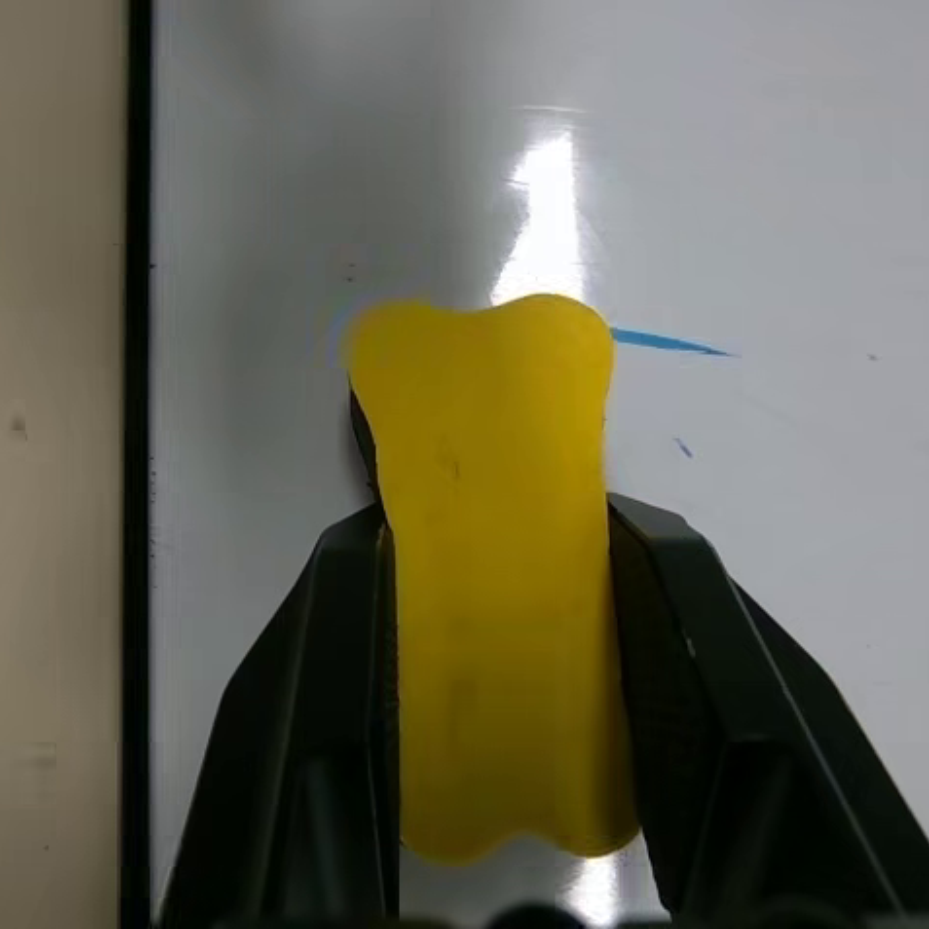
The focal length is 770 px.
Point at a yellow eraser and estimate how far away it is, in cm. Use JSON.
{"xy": [493, 581], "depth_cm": 8.4}
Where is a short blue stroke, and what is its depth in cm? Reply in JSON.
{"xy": [668, 345], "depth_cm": 12.4}
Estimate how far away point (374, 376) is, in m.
0.092
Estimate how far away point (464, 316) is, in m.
0.093
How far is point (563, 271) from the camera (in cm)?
12.5
